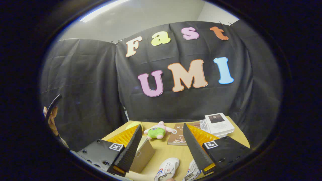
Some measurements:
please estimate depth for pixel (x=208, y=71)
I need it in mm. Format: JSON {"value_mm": 757}
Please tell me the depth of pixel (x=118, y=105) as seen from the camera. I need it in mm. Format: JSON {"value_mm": 1084}
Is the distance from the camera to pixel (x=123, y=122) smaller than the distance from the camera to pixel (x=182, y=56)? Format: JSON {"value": false}
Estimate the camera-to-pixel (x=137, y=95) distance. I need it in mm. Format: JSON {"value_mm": 1069}
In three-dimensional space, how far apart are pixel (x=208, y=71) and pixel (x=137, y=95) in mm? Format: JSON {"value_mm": 937}
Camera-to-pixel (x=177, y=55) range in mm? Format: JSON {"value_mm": 841}
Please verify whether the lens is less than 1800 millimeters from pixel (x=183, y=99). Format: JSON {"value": true}
